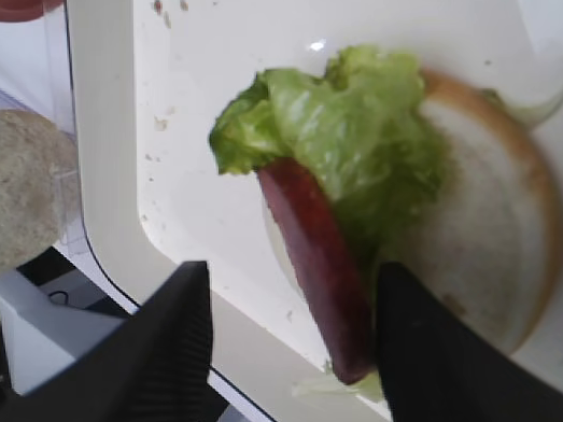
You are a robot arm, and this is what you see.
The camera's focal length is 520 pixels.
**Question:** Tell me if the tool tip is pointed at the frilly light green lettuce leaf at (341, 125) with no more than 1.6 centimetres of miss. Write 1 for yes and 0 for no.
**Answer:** 0

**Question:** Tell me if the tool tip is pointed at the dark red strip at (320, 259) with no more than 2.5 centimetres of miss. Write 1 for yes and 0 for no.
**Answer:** 1

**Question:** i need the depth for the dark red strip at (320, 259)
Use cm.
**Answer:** 11.6 centimetres.

